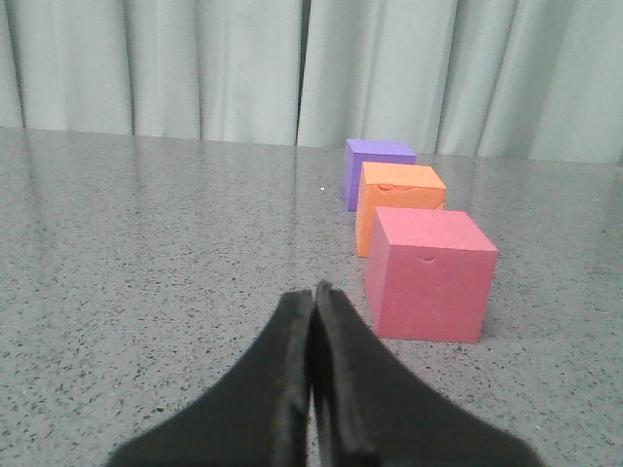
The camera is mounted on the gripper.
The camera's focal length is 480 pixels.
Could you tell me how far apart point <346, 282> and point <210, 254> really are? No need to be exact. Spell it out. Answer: eleven centimetres
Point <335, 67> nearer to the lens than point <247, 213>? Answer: no
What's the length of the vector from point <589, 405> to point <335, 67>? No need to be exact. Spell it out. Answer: fifty-three centimetres
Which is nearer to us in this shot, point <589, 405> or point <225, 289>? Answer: point <589, 405>
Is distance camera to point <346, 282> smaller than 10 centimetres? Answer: no
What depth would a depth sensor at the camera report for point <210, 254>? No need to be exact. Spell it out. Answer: thirty-six centimetres
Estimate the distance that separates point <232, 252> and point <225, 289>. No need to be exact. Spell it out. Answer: six centimetres
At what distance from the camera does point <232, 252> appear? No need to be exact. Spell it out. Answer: thirty-seven centimetres
